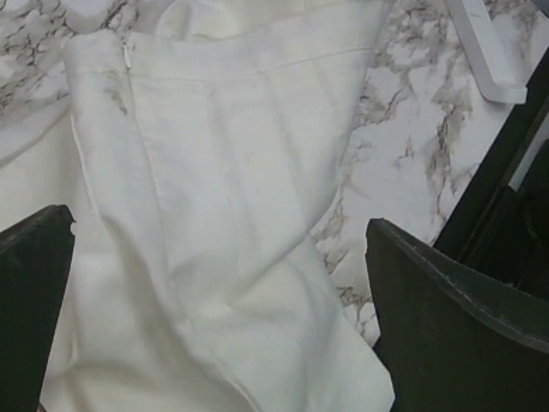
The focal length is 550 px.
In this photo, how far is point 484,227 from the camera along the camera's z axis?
48.9cm

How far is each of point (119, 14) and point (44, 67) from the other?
0.244 ft

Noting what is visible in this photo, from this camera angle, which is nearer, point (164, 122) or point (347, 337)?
point (164, 122)

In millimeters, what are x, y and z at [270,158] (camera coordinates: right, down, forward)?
(-3, -28, 328)

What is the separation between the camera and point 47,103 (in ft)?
1.189

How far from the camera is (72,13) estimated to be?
389 mm

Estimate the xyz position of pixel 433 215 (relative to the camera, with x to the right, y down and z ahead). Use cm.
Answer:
(13.1, 0.7, 46.6)

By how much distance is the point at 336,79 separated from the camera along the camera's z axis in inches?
13.62

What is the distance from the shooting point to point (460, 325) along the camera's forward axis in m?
0.088

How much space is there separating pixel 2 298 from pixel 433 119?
0.451 metres

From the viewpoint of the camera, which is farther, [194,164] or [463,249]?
[463,249]

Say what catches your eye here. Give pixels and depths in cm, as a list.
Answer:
- skirt (234, 201): 31.7 cm

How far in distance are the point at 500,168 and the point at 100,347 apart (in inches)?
15.63

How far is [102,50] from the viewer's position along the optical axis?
312 mm

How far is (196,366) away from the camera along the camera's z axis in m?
0.282

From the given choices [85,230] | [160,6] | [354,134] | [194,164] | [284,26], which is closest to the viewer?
[85,230]

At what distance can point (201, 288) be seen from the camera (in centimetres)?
29.6

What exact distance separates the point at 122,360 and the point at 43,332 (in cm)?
16.3
